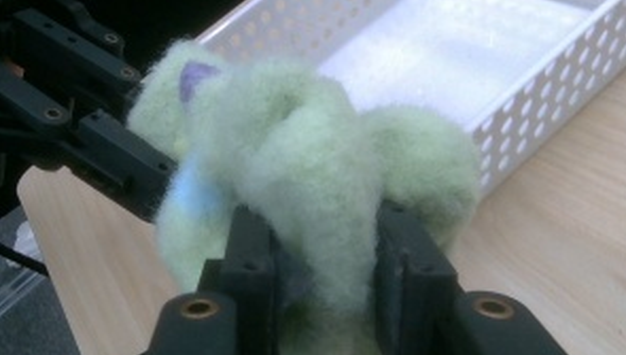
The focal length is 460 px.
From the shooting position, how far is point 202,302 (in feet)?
0.216

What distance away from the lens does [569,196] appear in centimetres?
26.7

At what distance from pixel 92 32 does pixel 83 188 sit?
270 millimetres

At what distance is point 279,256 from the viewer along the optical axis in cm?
8.4

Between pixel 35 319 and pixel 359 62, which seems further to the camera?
pixel 35 319

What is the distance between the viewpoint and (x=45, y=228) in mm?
385

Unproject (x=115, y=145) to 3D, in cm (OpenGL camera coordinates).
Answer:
(-6.3, 1.0, -14.4)

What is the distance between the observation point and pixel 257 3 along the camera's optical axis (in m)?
0.350

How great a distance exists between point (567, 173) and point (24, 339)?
1266 millimetres

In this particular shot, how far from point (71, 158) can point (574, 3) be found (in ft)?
1.200

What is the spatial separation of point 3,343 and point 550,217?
4.324 ft

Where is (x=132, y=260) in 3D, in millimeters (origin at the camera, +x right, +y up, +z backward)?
(-135, -62, -333)

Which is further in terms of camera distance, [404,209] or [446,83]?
[446,83]

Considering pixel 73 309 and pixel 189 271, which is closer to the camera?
pixel 189 271

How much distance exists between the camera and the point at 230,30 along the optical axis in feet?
1.137

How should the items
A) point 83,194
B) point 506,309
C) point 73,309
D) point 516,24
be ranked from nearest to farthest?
point 506,309 → point 73,309 → point 516,24 → point 83,194

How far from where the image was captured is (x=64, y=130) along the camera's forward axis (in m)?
0.143

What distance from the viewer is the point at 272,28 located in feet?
1.209

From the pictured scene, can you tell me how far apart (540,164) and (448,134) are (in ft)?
0.711

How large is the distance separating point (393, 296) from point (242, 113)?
0.139ft

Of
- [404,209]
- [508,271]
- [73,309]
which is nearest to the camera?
[404,209]

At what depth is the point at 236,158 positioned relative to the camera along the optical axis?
88 mm

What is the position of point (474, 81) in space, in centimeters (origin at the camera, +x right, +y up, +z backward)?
(11.4, 6.8, -34.5)
